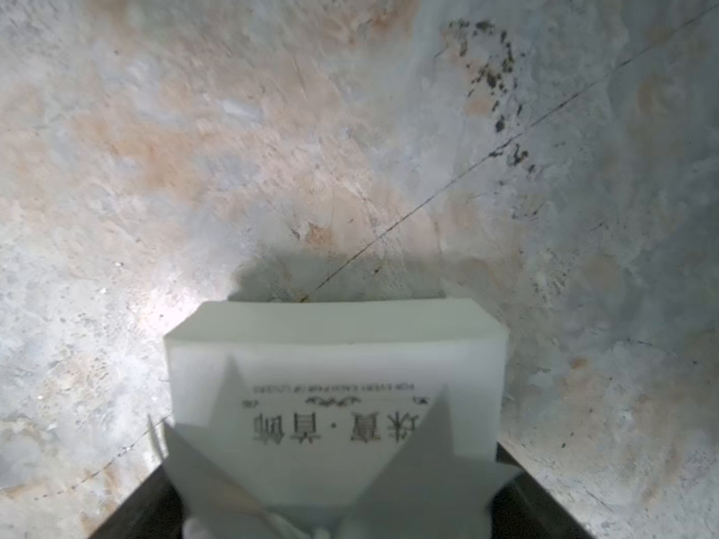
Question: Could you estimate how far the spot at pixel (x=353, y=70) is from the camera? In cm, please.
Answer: 9.8 cm

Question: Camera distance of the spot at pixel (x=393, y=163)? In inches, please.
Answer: 4.1 in

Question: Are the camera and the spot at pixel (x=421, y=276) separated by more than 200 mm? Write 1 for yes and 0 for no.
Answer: 0

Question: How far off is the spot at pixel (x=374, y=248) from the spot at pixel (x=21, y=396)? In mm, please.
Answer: 123 mm

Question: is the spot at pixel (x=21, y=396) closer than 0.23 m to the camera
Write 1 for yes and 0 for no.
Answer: 1

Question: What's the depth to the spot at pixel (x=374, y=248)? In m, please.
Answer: 0.107 m

